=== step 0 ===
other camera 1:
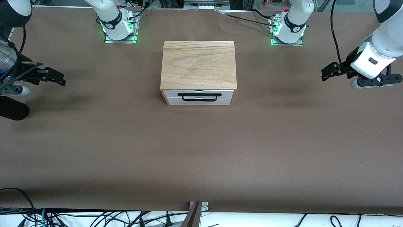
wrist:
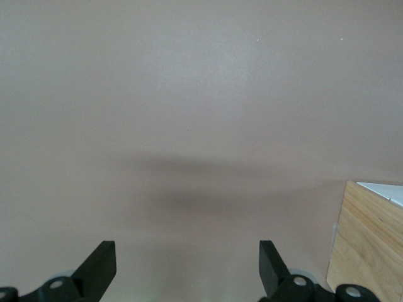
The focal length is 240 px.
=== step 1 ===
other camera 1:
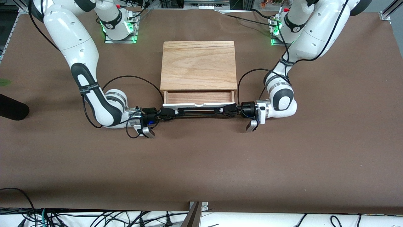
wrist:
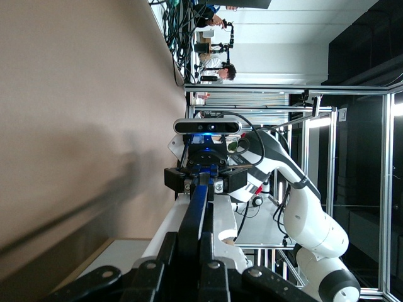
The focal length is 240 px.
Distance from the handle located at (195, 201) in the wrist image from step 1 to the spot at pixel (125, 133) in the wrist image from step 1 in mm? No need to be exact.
332 mm
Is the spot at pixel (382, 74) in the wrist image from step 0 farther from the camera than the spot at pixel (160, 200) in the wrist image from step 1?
No
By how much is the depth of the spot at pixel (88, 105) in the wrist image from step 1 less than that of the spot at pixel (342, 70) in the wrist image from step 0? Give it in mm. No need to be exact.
152 mm
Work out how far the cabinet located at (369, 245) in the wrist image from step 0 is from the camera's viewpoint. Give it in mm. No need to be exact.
456 mm
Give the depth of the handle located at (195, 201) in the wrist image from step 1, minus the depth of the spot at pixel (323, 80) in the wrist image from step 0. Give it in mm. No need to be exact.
-300 mm
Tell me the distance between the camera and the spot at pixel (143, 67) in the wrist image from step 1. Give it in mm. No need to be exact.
588 mm
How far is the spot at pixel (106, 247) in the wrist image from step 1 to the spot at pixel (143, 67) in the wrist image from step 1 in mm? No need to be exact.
415 mm
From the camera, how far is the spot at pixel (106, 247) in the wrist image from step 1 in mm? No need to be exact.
368 mm
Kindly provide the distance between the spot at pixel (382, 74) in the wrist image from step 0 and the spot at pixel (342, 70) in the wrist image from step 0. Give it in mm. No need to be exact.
83 mm
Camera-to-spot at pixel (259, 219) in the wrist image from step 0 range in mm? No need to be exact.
558 mm
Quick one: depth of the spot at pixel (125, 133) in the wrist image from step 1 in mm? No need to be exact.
478 mm
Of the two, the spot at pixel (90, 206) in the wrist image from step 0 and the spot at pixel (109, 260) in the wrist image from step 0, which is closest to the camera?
The spot at pixel (109, 260) in the wrist image from step 0
